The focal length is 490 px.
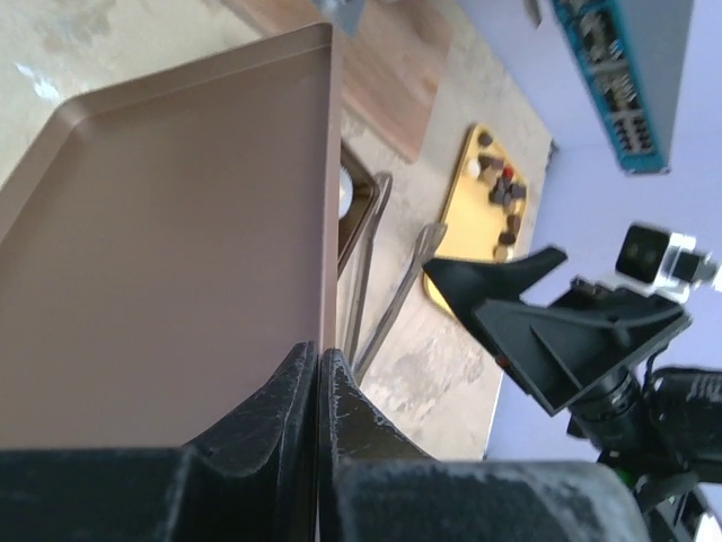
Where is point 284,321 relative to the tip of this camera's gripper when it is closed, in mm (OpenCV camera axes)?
(-16, -7, 30)

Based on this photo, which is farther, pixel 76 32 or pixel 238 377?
pixel 76 32

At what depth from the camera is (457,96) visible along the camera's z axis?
756 mm

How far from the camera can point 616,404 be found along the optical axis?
0.349 meters

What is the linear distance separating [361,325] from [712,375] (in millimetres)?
381

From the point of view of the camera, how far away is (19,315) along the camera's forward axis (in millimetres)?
222

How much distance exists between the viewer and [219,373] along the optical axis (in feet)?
0.564

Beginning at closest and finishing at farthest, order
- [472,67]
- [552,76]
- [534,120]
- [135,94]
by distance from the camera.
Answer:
[135,94] < [472,67] < [552,76] < [534,120]

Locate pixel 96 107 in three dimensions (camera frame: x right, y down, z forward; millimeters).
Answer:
(-186, -114, 334)

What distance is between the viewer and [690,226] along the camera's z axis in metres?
0.854

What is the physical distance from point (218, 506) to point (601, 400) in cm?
36.4

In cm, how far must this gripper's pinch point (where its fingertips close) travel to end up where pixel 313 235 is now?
6.5

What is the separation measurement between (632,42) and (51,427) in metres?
0.440

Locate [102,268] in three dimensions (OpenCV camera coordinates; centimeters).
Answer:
(-12.3, -0.1, 22.6)

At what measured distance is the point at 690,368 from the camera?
34.7 cm

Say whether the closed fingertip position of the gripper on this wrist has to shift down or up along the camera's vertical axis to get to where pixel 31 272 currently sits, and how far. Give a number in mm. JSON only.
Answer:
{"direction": "up", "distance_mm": 24}

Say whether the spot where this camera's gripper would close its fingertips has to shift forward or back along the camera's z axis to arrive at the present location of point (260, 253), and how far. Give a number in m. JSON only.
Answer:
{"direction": "forward", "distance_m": 0.055}

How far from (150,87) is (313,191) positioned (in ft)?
0.603

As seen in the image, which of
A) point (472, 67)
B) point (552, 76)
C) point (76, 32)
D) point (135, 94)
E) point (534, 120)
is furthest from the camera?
point (534, 120)

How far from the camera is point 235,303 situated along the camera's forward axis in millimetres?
189

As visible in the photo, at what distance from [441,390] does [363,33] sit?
526mm

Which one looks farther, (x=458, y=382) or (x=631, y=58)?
(x=458, y=382)

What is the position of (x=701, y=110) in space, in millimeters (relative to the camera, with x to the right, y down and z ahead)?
(571, -270, 831)

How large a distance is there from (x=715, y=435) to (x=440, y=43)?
586 mm

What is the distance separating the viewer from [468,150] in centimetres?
77.4

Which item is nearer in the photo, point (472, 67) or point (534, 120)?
point (472, 67)

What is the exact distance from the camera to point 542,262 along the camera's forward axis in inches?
15.42
